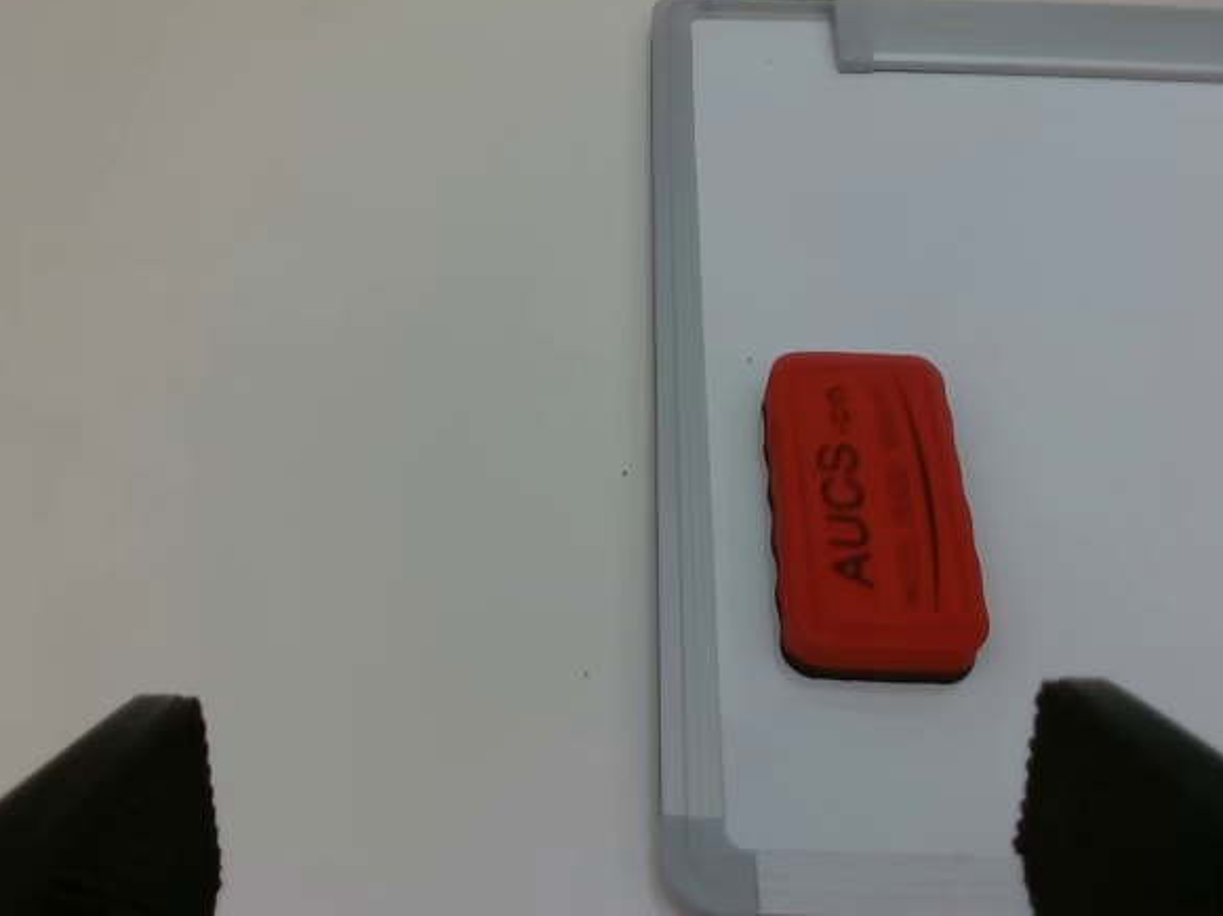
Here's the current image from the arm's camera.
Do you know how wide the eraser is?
~0.059 m
